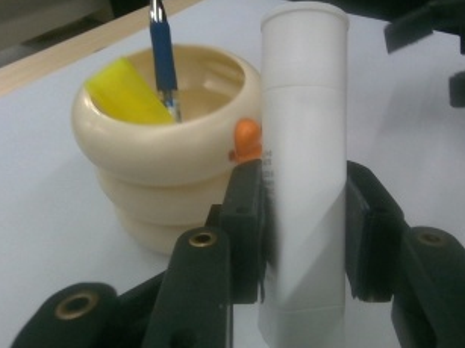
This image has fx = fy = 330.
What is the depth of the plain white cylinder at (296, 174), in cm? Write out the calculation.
True size ≈ 2.2 cm
Opposite edges: (264, 174), (344, 175)
Size in the image = √((344 - 264)² + (175 - 174)²) = 80 px
Distance from the camera = focal length × true size / size in the image = 330 × 2.2 / 80 = 9.1 cm
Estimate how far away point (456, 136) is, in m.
0.298
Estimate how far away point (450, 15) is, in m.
0.256
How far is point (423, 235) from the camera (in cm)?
7.1
